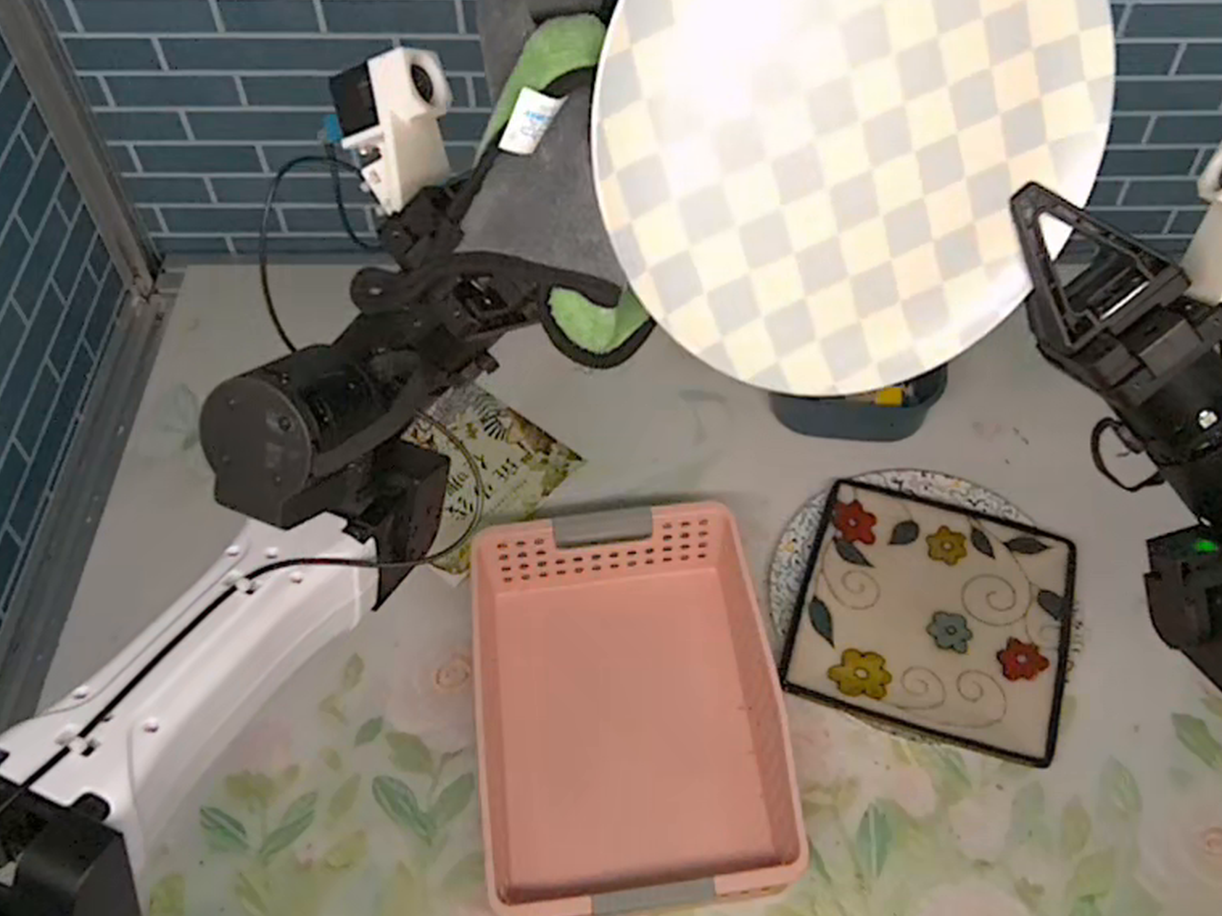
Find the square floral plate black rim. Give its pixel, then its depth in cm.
(952, 623), 95.7 cm
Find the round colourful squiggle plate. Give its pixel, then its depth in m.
(791, 559), 1.001 m
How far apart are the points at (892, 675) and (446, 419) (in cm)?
45.9
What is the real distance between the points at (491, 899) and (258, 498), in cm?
38.1
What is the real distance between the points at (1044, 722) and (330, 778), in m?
0.538
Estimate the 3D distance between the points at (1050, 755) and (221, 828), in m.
0.611
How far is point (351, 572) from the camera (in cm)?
56.0
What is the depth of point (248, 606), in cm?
51.9
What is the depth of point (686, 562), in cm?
98.6
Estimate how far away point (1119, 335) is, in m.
0.560
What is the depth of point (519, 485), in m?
1.052
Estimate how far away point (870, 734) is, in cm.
90.5
